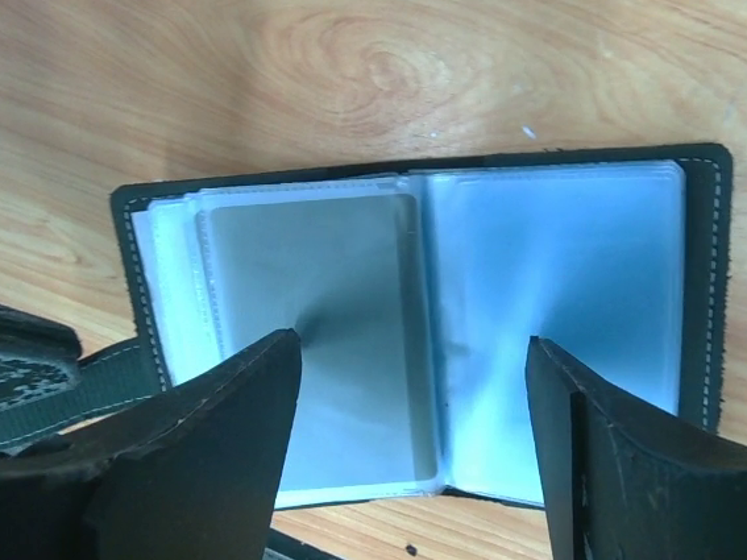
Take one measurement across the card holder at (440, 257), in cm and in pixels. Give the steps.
Actual size ~ 15.1 cm
Edge pixels: (150, 351), (720, 318)
Size in pixels = sqrt((720 - 150)**2 + (351 - 318)**2) = 571 px
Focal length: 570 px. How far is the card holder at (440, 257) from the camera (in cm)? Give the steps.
Distance = focal length * actual size / size in pixels = 570 * 15.1 / 571 = 15.1 cm
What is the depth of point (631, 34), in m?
0.13
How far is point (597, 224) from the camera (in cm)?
13.7
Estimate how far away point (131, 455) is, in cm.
7.2
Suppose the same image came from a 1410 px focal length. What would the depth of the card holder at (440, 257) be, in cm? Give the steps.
Distance = focal length * actual size / size in pixels = 1410 * 15.1 / 571 = 37.3 cm
